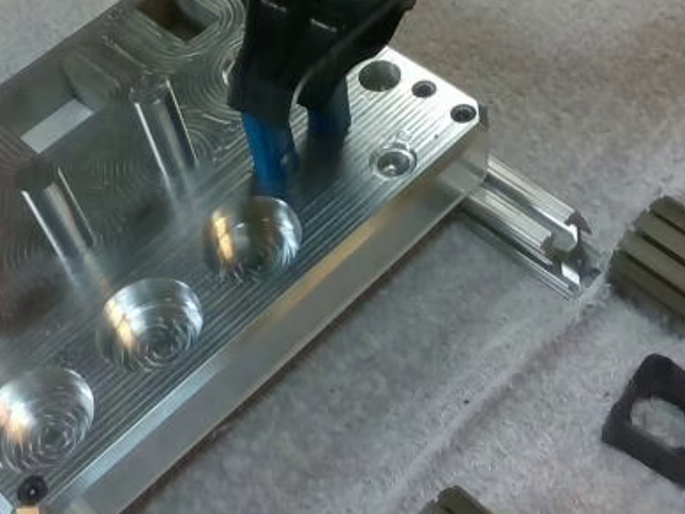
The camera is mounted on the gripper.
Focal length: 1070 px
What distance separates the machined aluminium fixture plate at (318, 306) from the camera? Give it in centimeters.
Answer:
approx. 41 cm
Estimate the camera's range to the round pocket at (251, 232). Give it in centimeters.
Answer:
approx. 41 cm
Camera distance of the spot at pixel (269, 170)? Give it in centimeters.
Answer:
approx. 42 cm
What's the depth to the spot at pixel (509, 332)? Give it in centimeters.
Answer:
approx. 43 cm
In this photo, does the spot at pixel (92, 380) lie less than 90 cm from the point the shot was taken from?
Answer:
yep
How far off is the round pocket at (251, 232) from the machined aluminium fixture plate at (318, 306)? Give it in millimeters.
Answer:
approx. 38 mm
